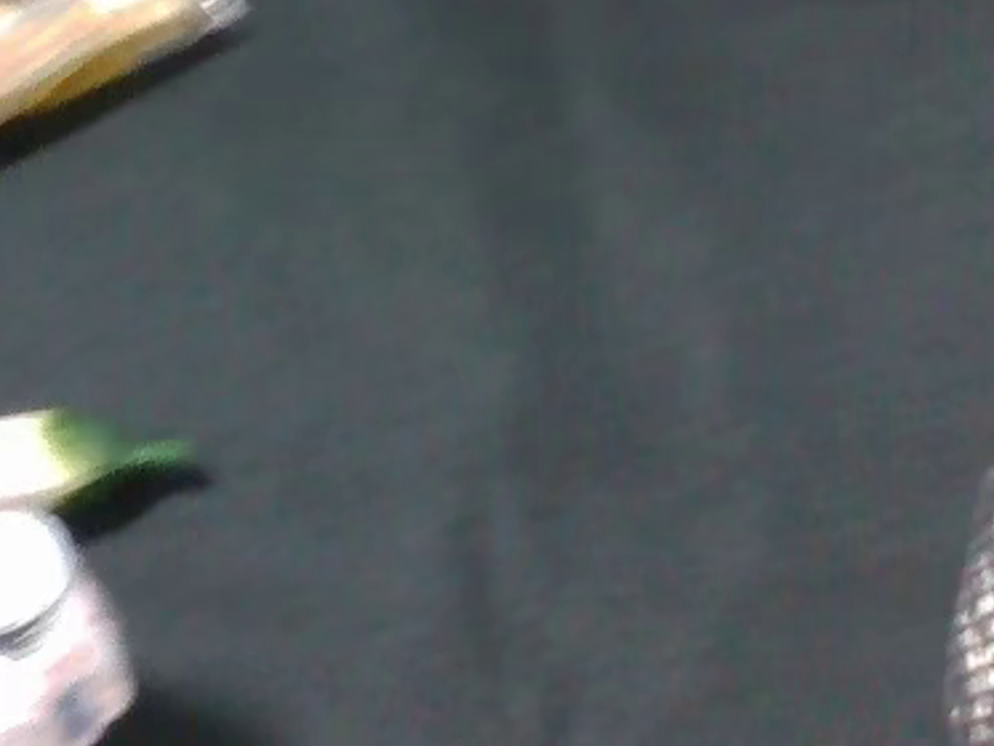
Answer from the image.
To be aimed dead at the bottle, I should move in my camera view down.
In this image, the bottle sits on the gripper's left.
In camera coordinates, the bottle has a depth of 0.372 metres.
